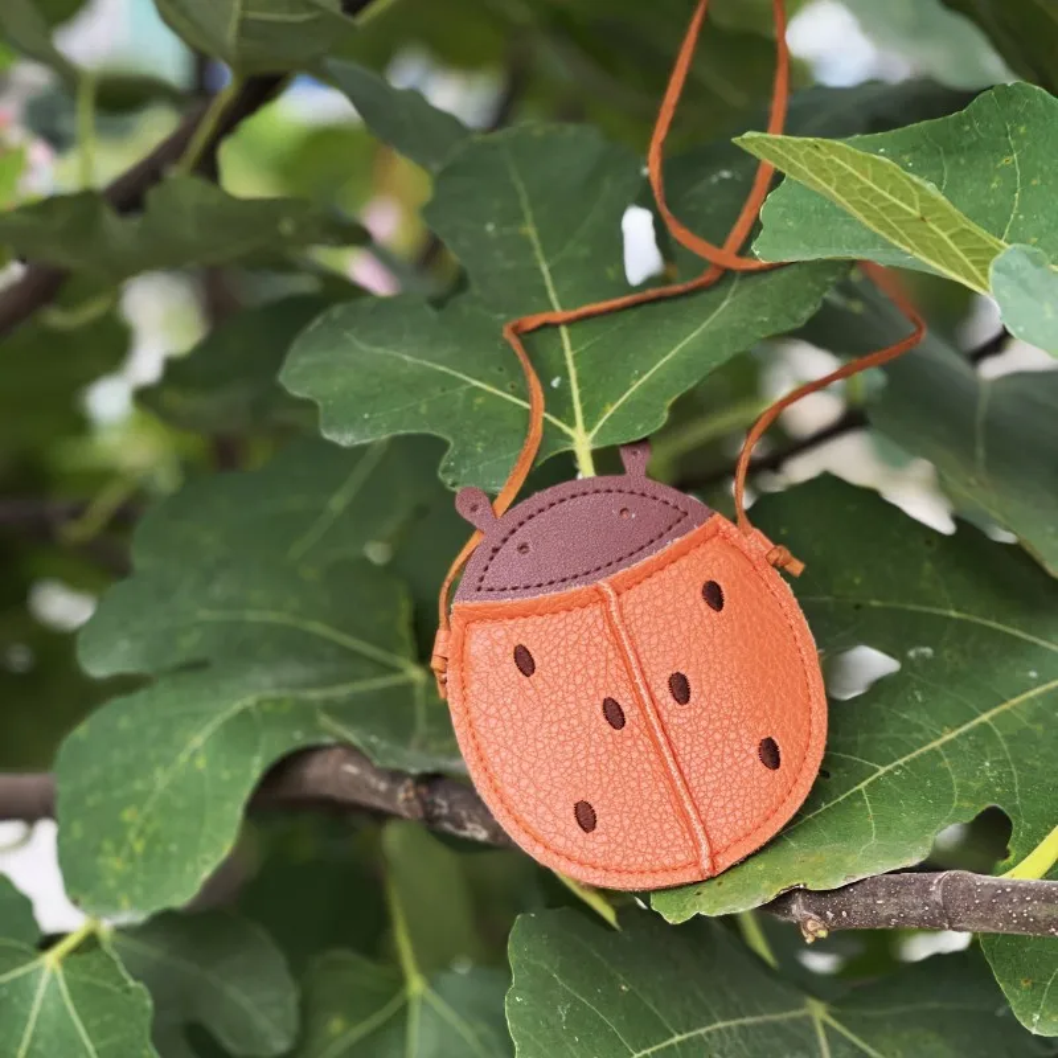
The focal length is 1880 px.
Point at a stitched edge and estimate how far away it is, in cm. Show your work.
Pixel: (659, 732)
Endpoints: (601, 583), (709, 872)
Span in pixels = sqrt((709 - 601)**2 + (872 - 583)**2) = 309 px
Physical span ~ 8.6 cm
Depth = focal length * physical span / span in pixels = 1880 * 8.6 / 309 = 52.3 cm
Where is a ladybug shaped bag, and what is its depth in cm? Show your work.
Pixel: (630, 683)
Endpoints: (546, 492), (713, 873)
Span in pixels = sqrt((713 - 546)**2 + (873 - 492)**2) = 416 px
Physical span ~ 11.7 cm
Depth = focal length * physical span / span in pixels = 1880 * 11.7 / 416 = 52.9 cm
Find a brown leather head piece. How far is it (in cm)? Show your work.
Pixel: (574, 532)
Endpoints: (466, 569), (701, 503)
Span in pixels = sqrt((701 - 466)**2 + (569 - 503)**2) = 244 px
Physical span ~ 7.0 cm
Depth = focal length * physical span / span in pixels = 1880 * 7.0 / 244 = 53.9 cm
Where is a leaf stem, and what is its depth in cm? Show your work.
Pixel: (404, 940)
Endpoints: (388, 876), (415, 992)
Span in pixels = sqrt((415 - 388)**2 + (992 - 876)**2) = 119 px
Physical span ~ 4.7 cm
Depth = focal length * physical span / span in pixels = 1880 * 4.7 / 119 = 74.3 cm
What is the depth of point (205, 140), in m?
0.772
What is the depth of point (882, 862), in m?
0.523
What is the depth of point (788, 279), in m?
0.607
